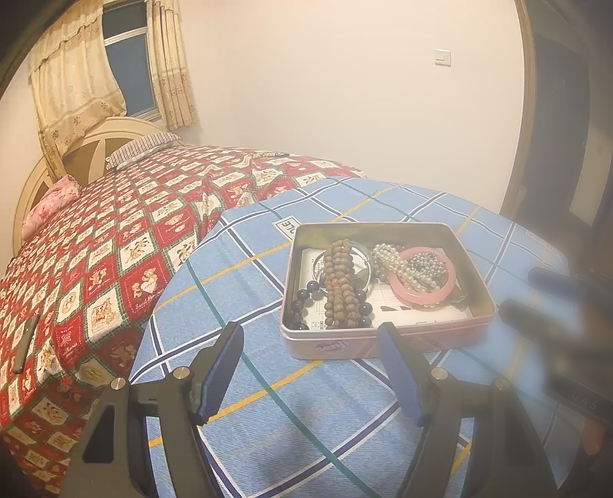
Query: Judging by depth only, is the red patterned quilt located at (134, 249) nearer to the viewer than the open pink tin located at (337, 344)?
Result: No
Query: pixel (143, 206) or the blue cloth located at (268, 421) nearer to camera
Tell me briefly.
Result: Closer: the blue cloth located at (268, 421)
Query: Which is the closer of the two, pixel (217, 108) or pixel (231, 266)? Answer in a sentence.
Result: Pixel (231, 266) is in front.
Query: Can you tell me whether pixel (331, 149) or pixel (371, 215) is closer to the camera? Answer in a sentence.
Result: Pixel (371, 215) is closest.
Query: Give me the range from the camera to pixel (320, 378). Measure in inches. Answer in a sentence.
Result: I'd say 7.4 in.
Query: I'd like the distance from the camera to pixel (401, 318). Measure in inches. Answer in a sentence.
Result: Its depth is about 8.9 in.
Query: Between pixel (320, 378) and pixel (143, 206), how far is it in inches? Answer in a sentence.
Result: It comes to 25.4 in.
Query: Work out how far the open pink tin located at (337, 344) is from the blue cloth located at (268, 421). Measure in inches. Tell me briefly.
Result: Somewhere around 3.4 in.
